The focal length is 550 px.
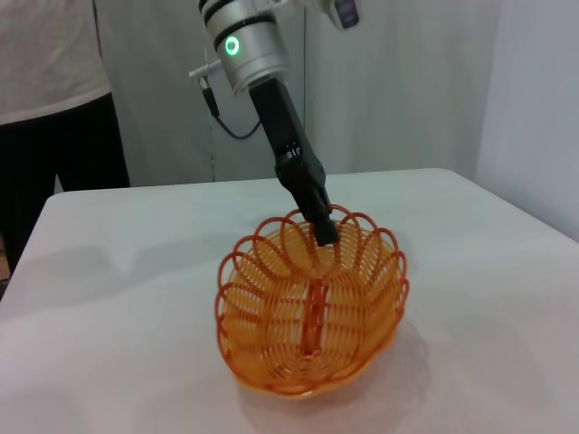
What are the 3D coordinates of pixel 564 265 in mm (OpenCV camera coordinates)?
(295, 52, 607)

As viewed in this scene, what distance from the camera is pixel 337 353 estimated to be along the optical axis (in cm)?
41.4

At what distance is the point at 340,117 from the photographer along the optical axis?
1.626 m

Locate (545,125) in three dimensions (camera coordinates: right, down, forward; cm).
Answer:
(33.2, -12.4, 73.4)

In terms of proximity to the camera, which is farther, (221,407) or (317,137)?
(317,137)

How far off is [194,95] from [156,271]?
1430mm

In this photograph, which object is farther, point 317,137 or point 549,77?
point 317,137

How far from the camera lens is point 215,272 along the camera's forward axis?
0.561 meters

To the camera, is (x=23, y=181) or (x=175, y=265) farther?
(x=23, y=181)

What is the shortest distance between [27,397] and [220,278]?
20.1 centimetres

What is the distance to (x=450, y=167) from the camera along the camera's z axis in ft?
3.426

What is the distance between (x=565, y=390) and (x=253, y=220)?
0.396 meters

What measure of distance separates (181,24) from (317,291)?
5.055 ft

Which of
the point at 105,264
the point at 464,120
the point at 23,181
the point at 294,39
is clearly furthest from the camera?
the point at 294,39

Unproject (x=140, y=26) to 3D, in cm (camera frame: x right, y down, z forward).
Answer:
(-49.3, -61.1, 175.9)

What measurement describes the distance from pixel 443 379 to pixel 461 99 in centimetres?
67.9

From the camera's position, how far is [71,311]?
0.489 meters

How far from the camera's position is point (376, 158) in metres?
1.401

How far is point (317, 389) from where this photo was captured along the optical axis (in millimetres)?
361

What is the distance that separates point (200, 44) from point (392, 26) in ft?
2.632

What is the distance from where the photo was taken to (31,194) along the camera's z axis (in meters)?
1.264

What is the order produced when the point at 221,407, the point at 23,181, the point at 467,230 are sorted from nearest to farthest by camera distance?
the point at 221,407 → the point at 467,230 → the point at 23,181

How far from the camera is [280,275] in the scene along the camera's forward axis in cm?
47.3
